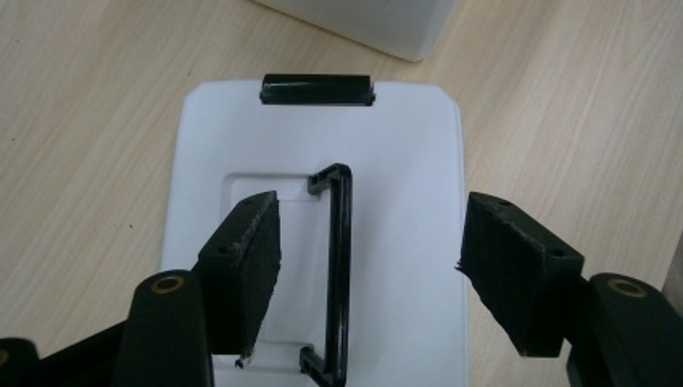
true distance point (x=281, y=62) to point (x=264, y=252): 19.4 cm
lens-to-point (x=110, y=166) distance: 24.1 cm
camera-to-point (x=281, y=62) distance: 24.9 cm
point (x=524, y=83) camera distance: 24.1 cm
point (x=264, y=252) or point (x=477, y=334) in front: point (x=264, y=252)
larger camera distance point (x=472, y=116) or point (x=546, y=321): point (x=472, y=116)
